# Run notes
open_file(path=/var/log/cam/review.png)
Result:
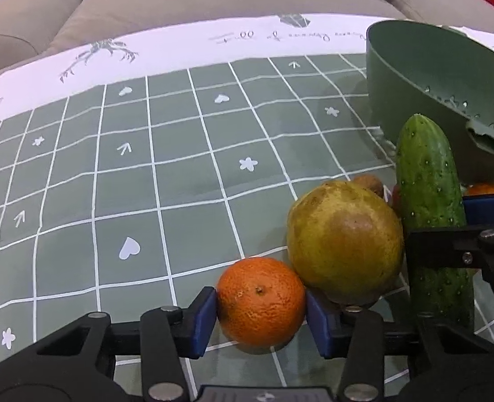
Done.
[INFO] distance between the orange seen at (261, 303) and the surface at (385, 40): 28 centimeters
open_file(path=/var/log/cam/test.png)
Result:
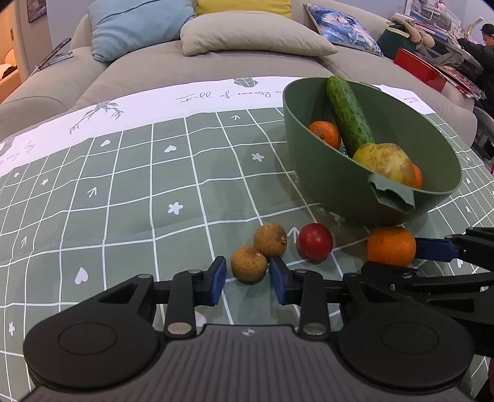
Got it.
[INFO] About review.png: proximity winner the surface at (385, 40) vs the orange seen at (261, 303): the orange seen at (261, 303)
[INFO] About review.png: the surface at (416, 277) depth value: 15 centimeters
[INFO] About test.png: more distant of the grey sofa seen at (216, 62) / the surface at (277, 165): the grey sofa seen at (216, 62)
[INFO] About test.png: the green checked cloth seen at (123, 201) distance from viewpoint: 21 centimeters
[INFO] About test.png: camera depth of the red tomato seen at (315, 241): 17 centimeters
